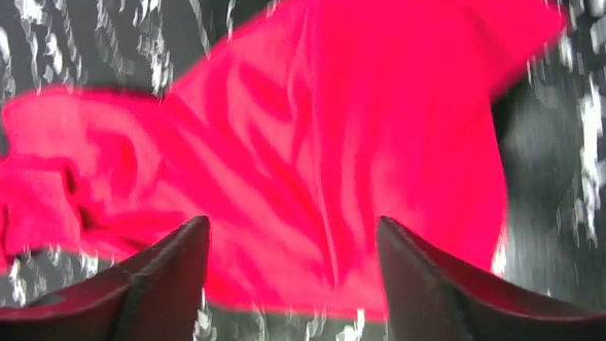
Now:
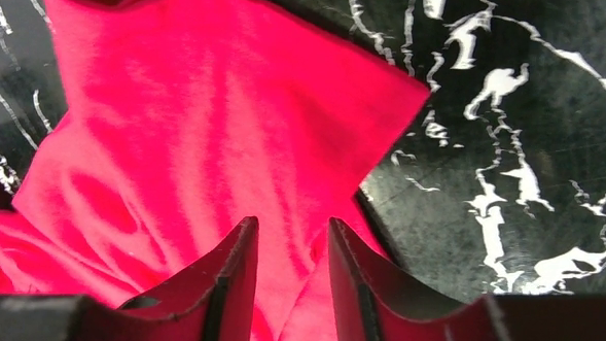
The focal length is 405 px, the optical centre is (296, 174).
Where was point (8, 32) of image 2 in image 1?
out of view
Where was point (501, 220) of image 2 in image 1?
[600, 131]
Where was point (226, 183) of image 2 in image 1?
[388, 84]
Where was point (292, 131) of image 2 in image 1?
[459, 45]
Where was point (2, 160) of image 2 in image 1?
[165, 58]
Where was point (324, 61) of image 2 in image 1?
out of view
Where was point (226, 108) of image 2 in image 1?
[413, 22]
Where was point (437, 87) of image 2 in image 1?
[575, 27]
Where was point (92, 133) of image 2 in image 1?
[322, 10]
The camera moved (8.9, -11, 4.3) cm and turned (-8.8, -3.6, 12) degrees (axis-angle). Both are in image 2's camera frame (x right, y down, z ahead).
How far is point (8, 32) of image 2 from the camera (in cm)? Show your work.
Match in image 1: out of view, so can't triangulate
Estimated depth ≈ 20.8 cm
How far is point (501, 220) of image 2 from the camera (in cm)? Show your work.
Match in image 1: (600, 131)
Lens distortion: small
Without the rotation = (600, 131) rotated by (8.8, 3.6, -12) degrees = (632, -9)
Shift in y = -9 - 220 = -229 px
Pixels from centre = -9 - 174 = -183 px
Depth = (focal length * move down - pixels from centre * move ahead) / shift = (405 * (-11) - (-183) * 4.3) / (-229) = (-4455 - (-786.9)) / (-229) = -3668.1 / (-229) = 16.0 cm
